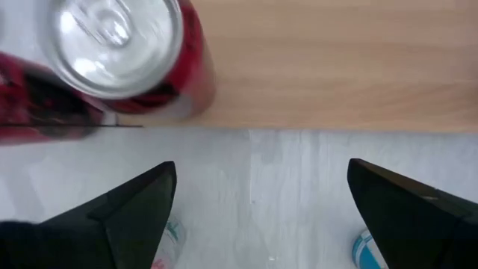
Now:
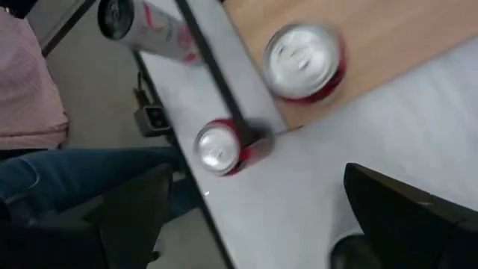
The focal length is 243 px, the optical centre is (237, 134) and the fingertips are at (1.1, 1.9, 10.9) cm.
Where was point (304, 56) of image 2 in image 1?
[124, 27]
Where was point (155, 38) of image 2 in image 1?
out of view
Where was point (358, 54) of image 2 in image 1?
[237, 85]
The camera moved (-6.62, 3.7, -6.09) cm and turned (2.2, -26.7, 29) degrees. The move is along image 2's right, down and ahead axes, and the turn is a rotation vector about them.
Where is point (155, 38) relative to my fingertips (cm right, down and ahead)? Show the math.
In image 1: out of view, so can't triangulate
Depth ~ 28.3 cm
Right of the camera = (x - centre x) * depth / focal length = (155 - 237) * 28.3 / 243 = -9.5 cm
Down from the camera = (y - centre y) * depth / focal length = (38 - 134) * 28.3 / 243 = -11.2 cm
Offset = (right, down, depth) - fingertips = (-9.5, -11.2, 28.3) - (1.1, 1.9, 10.9) = (-10.6, -13.1, 17.4) cm
Would the fingertips close on that exact spot? no
